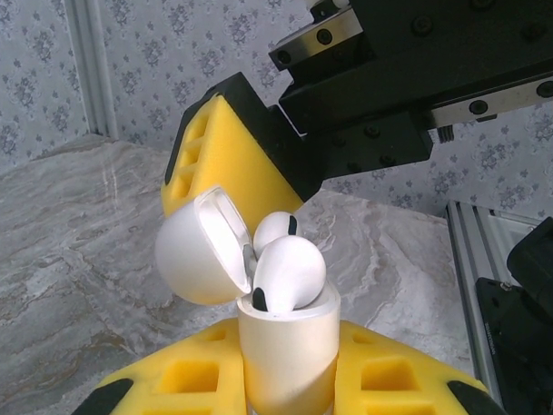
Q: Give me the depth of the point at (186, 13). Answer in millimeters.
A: ~633 millimeters
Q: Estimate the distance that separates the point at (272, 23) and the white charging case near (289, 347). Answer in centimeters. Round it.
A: ~64 centimeters
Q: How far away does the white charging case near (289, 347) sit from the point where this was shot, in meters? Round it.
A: ~0.07 meters
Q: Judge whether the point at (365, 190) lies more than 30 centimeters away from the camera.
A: yes
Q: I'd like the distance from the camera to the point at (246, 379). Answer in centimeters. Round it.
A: ~7 centimeters
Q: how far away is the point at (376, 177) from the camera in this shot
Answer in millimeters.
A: ~680 millimeters
